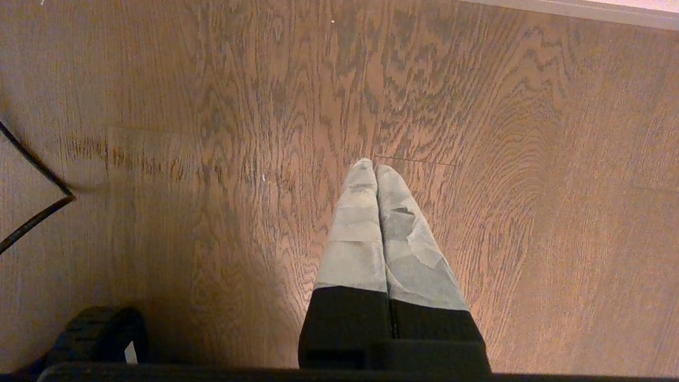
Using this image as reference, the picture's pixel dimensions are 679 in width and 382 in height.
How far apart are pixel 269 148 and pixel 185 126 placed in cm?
12.8

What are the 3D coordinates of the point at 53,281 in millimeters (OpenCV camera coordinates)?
(-481, 152, 570)

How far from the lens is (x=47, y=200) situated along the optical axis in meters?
0.535

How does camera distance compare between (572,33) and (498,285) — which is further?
(498,285)

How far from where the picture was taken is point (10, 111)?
0.503m

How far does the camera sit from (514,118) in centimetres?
52.1

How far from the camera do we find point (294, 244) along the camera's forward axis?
56.3cm

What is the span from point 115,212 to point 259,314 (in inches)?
11.30

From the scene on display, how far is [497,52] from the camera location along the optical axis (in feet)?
1.630

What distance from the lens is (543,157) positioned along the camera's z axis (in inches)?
21.10

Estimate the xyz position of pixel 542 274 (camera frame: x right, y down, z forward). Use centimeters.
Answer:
(35.2, 14.5, 58.5)

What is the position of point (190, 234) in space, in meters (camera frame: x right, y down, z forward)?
(-0.242, 0.071, 0.556)

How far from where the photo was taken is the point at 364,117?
1.694ft

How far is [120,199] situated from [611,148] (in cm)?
78.1

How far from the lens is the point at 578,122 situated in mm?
524

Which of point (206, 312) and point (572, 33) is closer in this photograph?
point (572, 33)

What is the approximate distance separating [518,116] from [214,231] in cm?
51.1

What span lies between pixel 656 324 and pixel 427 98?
596 millimetres

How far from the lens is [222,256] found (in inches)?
22.27

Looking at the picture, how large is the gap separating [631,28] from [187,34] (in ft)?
2.106

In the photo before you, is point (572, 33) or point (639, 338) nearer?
point (572, 33)
